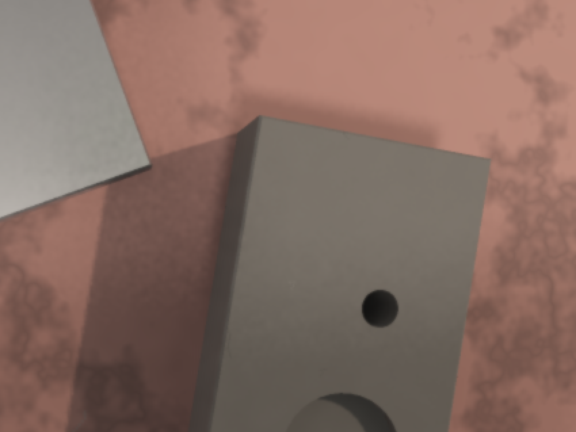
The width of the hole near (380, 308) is 7 mm.
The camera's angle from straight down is 13°.
